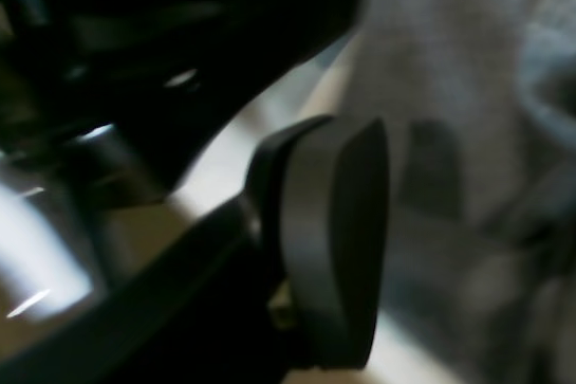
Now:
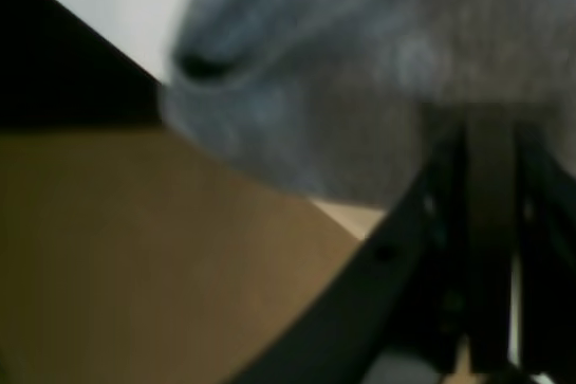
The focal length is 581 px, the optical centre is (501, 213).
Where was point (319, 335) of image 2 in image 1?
on the gripper
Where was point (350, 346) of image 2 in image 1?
on the gripper
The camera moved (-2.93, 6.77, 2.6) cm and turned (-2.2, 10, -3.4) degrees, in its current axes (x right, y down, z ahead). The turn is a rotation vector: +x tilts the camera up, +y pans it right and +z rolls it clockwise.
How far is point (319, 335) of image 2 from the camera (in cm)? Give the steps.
In image 1: it moves with the camera, so can't triangulate
Depth by eye ~ 7.0 cm
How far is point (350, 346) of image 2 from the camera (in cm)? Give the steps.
In image 1: it moves with the camera, so can't triangulate
Depth by eye ~ 6.8 cm
